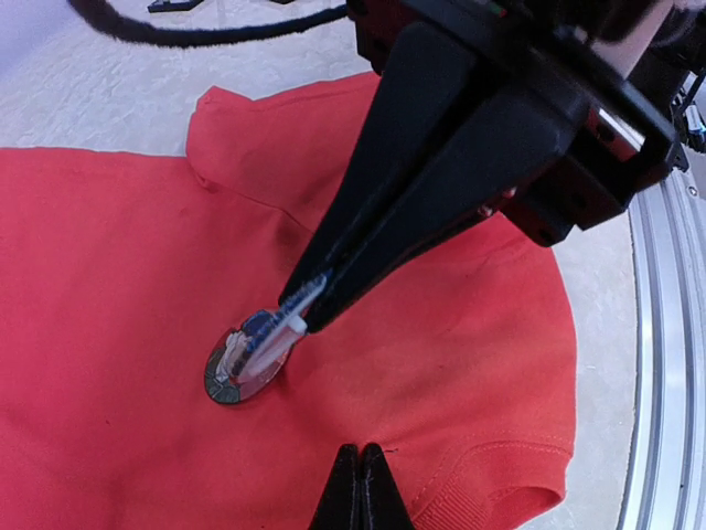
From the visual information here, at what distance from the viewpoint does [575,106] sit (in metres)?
0.073

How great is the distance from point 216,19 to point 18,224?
0.974 ft

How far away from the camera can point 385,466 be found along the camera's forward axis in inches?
3.15

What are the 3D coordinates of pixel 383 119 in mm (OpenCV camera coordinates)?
(7, -33, 84)

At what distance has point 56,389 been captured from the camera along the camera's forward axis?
15.2cm

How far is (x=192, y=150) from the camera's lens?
0.229 metres

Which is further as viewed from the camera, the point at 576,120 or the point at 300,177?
the point at 300,177

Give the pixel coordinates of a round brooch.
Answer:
(237, 364)

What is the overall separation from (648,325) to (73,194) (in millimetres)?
375

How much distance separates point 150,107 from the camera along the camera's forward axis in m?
0.266

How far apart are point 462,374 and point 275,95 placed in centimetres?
22.3

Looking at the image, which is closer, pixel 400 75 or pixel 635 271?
pixel 400 75

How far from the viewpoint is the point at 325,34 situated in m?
0.326

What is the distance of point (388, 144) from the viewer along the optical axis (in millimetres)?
84

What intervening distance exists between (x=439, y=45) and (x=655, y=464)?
8.44 inches

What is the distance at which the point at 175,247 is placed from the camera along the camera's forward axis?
0.644 feet

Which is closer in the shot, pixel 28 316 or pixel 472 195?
pixel 472 195

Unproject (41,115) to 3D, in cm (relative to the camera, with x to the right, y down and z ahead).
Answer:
(-30.3, -14.6, 27.3)
